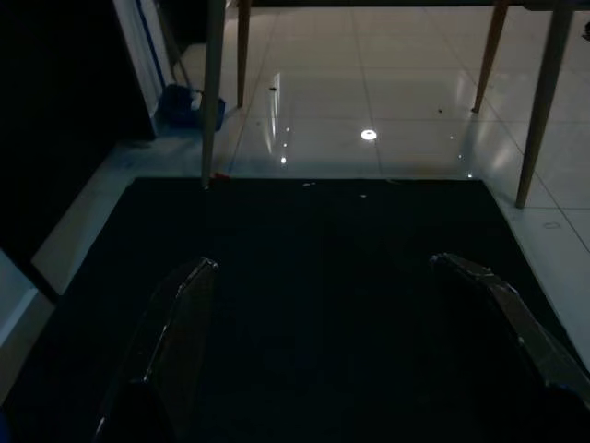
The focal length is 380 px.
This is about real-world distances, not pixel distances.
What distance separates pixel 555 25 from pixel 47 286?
4.878 feet

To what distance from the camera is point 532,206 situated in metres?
1.262

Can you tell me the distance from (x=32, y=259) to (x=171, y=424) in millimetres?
1325

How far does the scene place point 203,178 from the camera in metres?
1.335

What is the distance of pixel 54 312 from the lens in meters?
1.010

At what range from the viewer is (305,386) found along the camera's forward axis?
0.860 m

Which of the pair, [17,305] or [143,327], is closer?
[143,327]

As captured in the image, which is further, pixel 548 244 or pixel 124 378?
pixel 548 244

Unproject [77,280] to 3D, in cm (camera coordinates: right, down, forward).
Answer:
(-62.9, 17.2, 108.0)

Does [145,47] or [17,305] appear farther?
[145,47]

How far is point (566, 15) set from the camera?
939mm

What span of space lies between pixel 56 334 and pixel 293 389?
0.624 metres

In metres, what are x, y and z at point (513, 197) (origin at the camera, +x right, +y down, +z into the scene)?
(0.736, -0.074, 1.290)

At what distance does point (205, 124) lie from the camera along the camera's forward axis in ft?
3.976

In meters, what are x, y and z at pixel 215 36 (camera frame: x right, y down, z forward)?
(-0.231, -0.511, 1.057)

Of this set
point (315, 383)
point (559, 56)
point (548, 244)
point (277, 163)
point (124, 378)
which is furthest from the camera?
point (277, 163)

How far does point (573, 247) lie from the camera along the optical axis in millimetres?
1130

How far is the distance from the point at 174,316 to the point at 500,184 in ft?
4.836

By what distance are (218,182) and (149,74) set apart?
0.567 metres

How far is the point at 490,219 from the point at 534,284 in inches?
10.12

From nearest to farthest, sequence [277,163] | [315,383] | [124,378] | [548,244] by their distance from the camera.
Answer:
[124,378] < [315,383] < [548,244] < [277,163]

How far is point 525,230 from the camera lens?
118.5cm

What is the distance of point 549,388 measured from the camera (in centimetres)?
6.5
